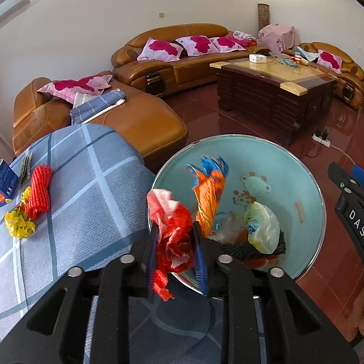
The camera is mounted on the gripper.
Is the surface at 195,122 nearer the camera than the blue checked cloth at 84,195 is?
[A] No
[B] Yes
A
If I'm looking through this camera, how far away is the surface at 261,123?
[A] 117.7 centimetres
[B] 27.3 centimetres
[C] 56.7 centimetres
A
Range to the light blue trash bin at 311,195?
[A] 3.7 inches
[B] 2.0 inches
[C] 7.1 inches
C
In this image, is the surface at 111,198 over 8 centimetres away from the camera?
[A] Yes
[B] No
A
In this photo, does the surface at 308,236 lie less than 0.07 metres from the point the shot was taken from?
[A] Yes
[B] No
B
